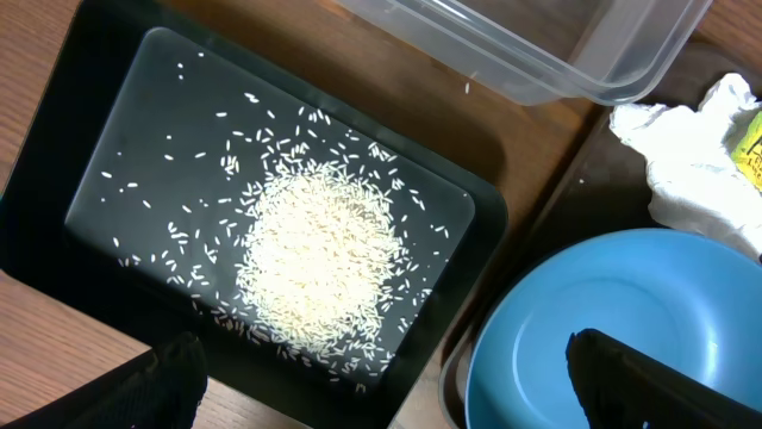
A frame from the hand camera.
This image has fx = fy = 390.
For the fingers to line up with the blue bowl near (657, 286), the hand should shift 18.5 cm to the right.
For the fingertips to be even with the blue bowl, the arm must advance 14.0 cm.
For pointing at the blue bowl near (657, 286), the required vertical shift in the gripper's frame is down.
